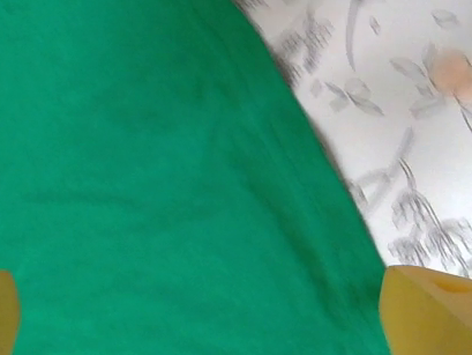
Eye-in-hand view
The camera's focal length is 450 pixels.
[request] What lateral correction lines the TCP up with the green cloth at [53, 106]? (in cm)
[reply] 7.2 cm left
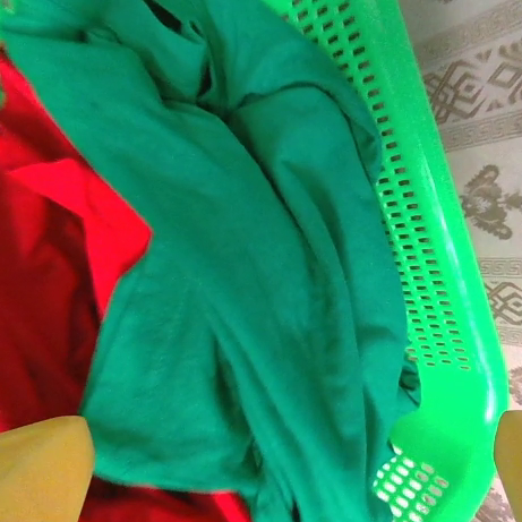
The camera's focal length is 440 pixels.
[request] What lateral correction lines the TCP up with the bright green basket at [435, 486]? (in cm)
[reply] 9.3 cm right
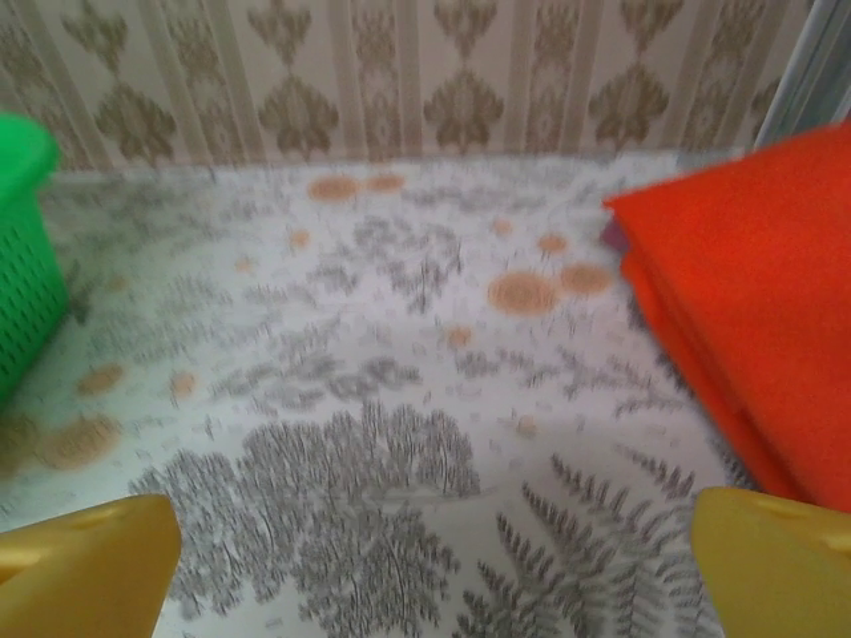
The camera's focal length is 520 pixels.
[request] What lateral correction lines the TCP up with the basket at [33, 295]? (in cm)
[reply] 20.8 cm left
